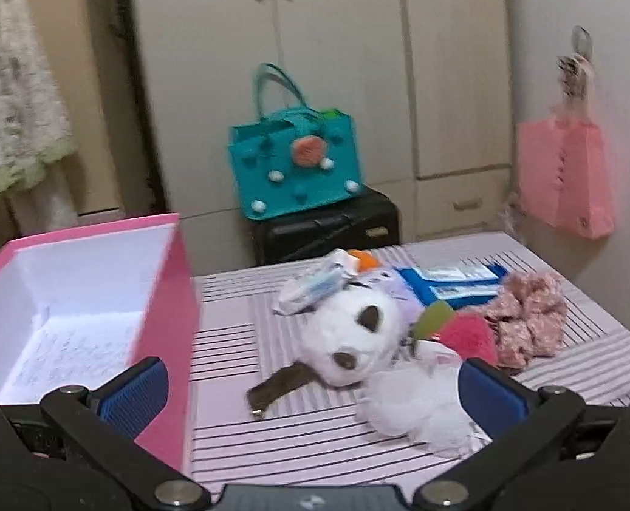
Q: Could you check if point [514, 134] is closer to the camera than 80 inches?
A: Yes
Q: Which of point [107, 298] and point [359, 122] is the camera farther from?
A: Point [359, 122]
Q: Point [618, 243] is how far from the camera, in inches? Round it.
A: 36 inches
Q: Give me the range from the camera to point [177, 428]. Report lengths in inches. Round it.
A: 12 inches
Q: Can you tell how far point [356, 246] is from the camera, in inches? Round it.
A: 43 inches
